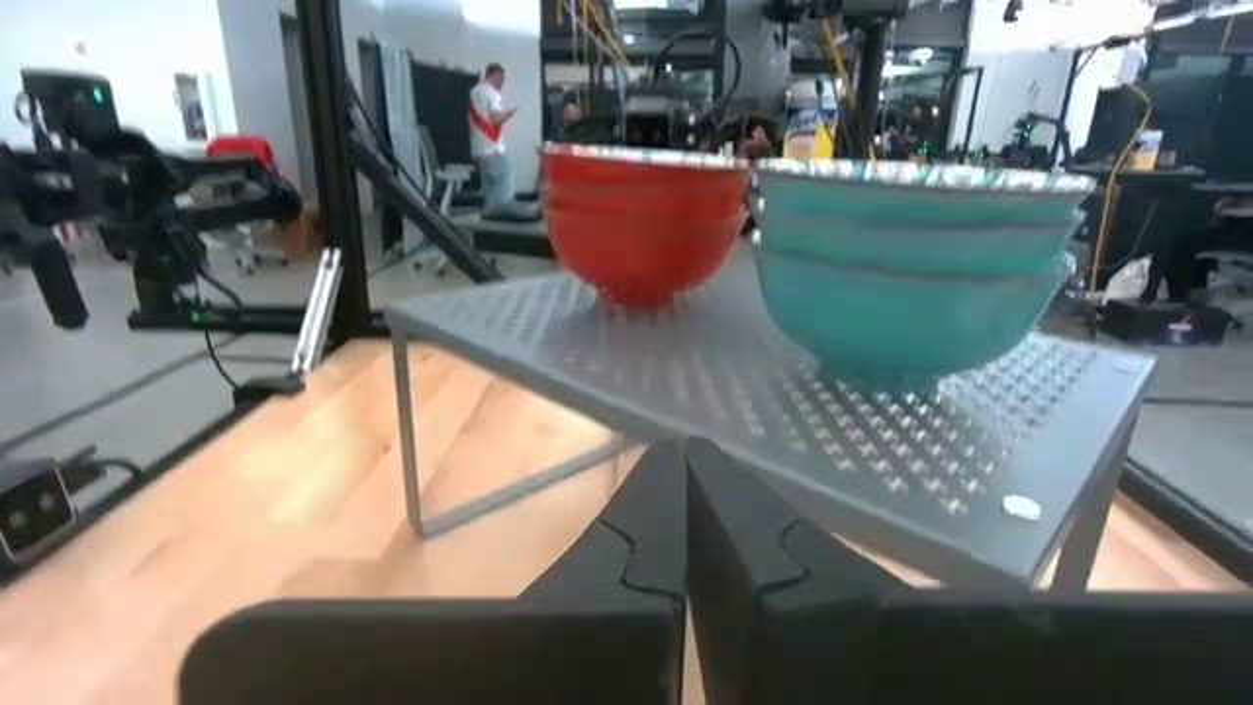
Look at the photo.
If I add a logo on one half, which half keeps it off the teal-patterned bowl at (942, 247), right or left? left
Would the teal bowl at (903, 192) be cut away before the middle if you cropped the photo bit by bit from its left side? no
